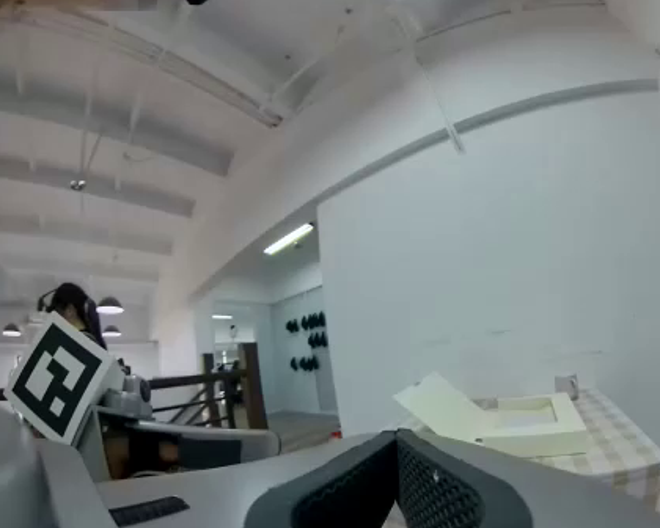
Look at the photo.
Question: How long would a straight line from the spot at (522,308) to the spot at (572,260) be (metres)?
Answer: 0.294

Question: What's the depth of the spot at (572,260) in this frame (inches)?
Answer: 25.0

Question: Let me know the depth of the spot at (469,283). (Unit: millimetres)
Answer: 925

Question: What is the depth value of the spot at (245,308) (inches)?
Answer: 194.3

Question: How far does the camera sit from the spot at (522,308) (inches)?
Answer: 29.0

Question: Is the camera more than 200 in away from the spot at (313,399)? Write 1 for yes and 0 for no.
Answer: 0

